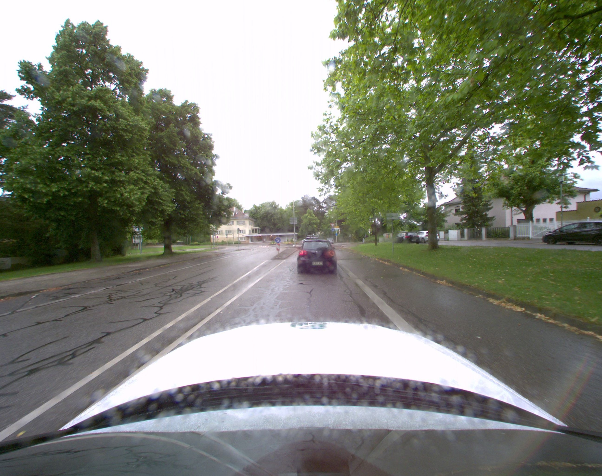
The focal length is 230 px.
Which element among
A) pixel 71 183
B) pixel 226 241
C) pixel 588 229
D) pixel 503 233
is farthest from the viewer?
pixel 226 241

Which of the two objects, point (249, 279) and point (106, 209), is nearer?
point (249, 279)

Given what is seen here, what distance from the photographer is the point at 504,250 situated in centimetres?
1164

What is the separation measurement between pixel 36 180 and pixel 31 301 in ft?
31.5

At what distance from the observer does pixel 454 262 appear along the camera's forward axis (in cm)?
989

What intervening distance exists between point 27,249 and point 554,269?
36017mm

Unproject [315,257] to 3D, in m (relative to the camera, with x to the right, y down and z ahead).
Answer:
(0.43, 0.84, 9.29)

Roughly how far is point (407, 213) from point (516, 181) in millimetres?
19150

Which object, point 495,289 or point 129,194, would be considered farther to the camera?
point 129,194

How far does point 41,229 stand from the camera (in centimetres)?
2010

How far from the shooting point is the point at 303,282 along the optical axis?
7635 millimetres

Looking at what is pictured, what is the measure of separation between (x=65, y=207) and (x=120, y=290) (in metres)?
10.0

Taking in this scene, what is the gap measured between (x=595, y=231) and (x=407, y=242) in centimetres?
1312

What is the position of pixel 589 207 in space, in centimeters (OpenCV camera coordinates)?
(2727, -276, 2164)

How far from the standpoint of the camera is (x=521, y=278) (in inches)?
256

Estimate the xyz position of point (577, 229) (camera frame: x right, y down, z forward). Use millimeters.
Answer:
(17917, -478, 14839)

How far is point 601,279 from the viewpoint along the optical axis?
5.53 m

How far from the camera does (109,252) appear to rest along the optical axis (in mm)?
29036

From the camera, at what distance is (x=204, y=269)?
1192 centimetres

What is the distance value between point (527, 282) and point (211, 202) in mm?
24758

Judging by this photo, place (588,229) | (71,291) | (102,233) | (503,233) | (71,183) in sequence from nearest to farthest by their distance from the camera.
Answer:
(71,291)
(71,183)
(588,229)
(102,233)
(503,233)

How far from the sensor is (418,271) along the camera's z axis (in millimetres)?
9633

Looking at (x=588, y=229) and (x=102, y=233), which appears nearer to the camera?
(x=588, y=229)
